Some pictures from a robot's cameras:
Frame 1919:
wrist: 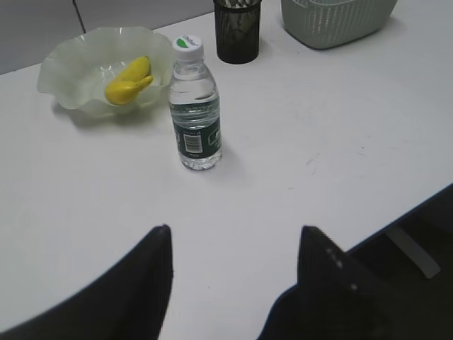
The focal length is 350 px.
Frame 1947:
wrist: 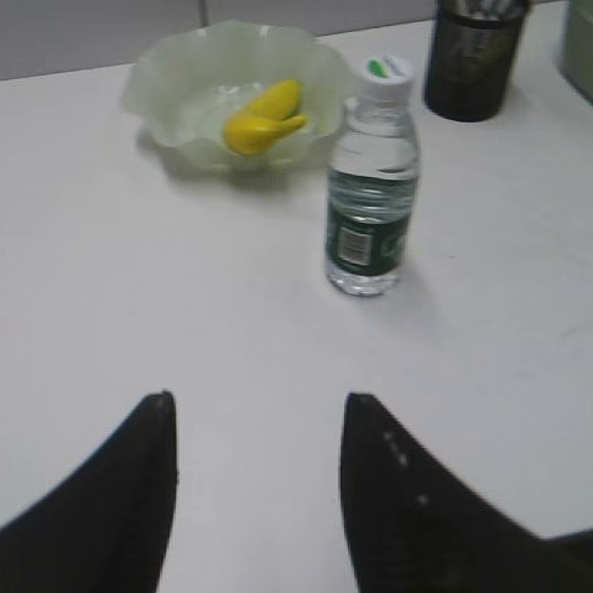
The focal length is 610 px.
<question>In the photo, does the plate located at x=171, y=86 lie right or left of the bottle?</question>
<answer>Left.</answer>
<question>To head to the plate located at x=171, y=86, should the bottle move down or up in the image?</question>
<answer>Up.</answer>
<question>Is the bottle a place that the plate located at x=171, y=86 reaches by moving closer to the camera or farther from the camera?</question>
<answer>Closer.</answer>
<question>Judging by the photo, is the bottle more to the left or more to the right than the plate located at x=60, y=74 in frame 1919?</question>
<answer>Right.</answer>
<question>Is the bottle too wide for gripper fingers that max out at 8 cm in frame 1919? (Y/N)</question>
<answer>N.</answer>
